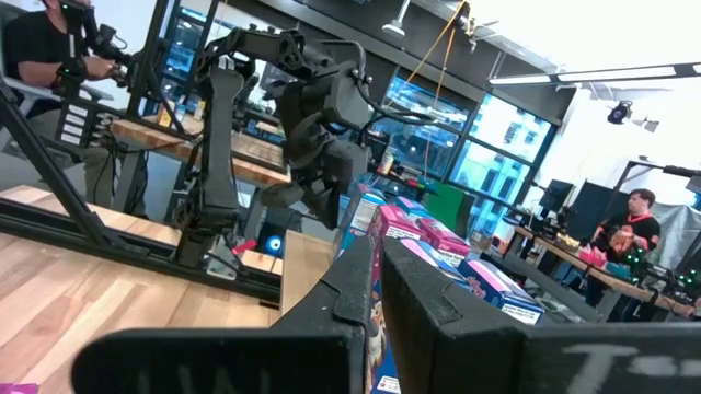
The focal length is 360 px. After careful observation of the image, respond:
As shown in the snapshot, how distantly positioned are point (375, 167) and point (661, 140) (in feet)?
10.095

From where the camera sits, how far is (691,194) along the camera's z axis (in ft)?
10.540

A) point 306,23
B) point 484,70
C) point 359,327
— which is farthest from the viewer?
point 484,70

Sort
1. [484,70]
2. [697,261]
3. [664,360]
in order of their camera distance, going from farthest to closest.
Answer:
[484,70] > [697,261] > [664,360]

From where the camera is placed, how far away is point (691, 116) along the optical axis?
11.836 ft

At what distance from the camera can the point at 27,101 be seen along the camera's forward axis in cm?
164.0

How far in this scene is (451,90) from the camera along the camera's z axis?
179.75 inches

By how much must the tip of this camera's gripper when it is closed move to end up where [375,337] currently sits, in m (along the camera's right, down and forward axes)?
(0.012, 0.102, 0.184)

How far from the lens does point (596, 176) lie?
4207 millimetres

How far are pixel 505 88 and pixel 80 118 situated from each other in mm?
4648

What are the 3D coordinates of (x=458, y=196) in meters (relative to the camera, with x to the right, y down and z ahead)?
(1.506, 0.049, 4.850)

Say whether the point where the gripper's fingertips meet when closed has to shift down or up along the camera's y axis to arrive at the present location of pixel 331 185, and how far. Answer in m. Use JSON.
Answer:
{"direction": "up", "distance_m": 0.029}

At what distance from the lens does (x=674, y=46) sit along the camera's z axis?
10.752 ft

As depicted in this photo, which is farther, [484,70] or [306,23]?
[484,70]

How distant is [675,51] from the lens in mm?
3313

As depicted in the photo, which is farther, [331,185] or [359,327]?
[331,185]

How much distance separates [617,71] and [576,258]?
2.213 metres

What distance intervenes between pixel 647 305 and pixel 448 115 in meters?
2.869

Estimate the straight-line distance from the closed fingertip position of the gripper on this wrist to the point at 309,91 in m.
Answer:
0.358

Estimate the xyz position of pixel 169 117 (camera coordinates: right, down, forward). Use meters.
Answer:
(-0.864, -0.363, 1.700)

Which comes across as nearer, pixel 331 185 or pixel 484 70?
pixel 331 185

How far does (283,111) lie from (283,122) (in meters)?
0.015

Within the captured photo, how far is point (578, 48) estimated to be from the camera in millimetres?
3927

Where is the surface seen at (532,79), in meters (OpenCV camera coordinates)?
(2.406, -1.480, 4.585)

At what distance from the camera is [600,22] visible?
3.395 m

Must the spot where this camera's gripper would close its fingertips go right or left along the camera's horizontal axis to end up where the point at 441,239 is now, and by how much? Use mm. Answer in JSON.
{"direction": "right", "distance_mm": 94}

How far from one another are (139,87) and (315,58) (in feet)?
4.915
